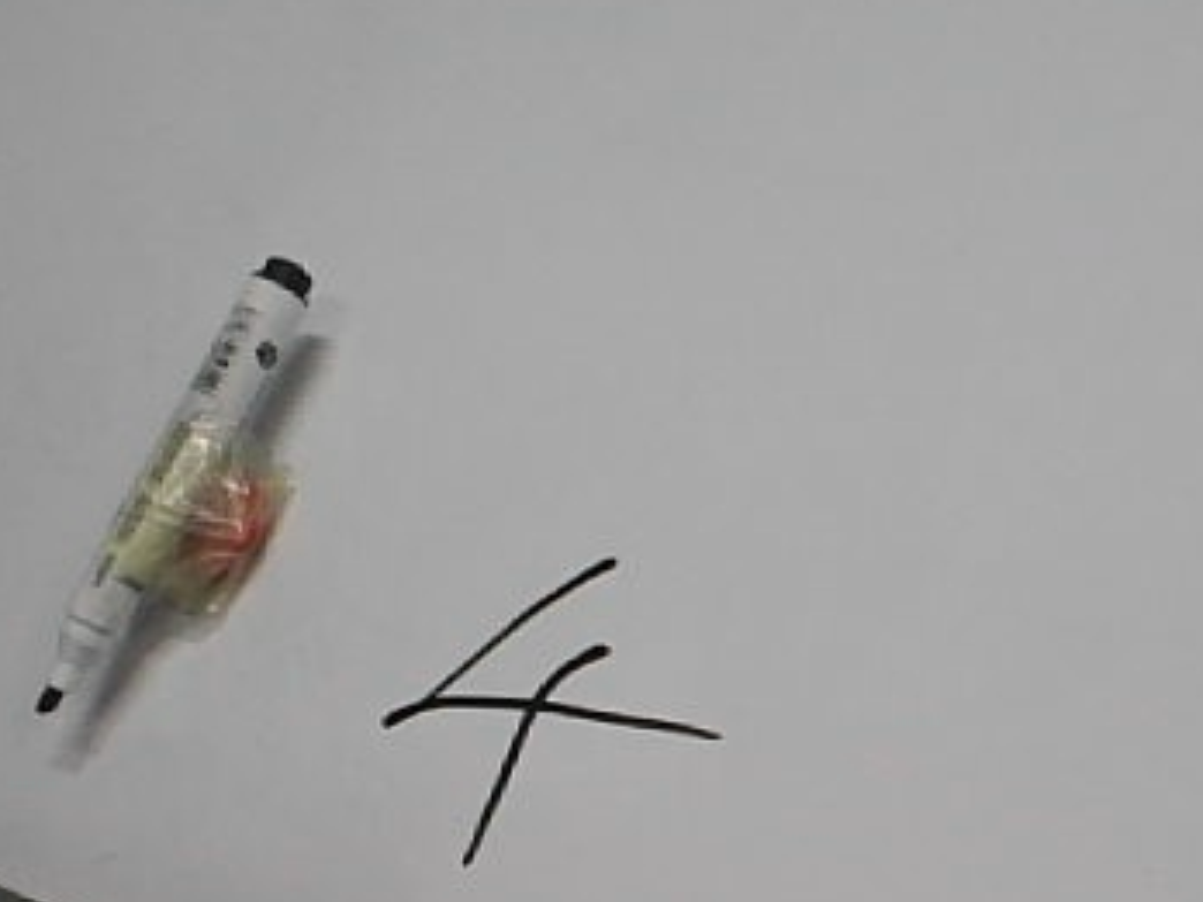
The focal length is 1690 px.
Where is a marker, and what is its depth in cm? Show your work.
Location: (260, 333)
Endpoints: (51, 710), (296, 265)
Apparent size = √((296 − 51)² + (710 − 265)²) = 508 px
Actual size ≈ 13.3 cm
Depth = focal length × actual size ÷ apparent size = 1690 × 13.3 ÷ 508 = 44.2 cm
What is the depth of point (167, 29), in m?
0.54
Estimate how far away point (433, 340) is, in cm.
43.8
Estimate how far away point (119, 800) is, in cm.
43.0
